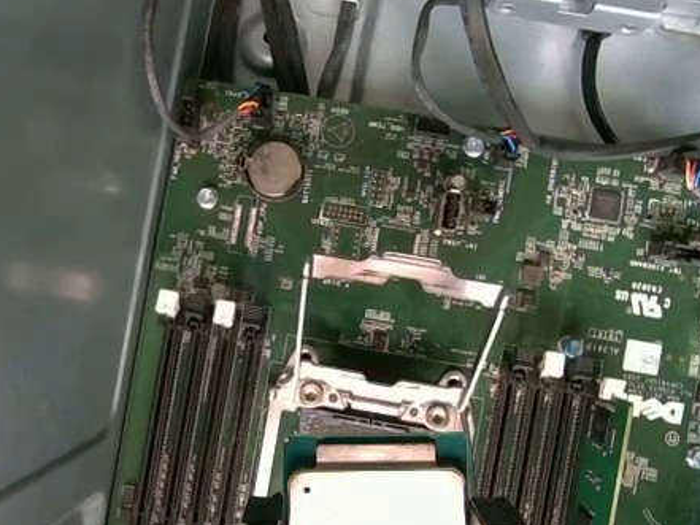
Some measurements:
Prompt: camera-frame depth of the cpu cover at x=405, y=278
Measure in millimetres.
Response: Approximately 231 millimetres.

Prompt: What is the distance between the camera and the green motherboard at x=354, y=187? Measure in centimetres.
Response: 23.5 centimetres from the camera.

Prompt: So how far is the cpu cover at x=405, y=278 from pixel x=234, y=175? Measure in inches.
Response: Somewhere around 2.9 inches.

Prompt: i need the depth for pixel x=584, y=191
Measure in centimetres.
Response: That's 23.4 centimetres.

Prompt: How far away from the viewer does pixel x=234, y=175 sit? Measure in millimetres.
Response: Depth: 236 millimetres.

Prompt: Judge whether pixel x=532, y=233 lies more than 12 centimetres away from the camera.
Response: yes

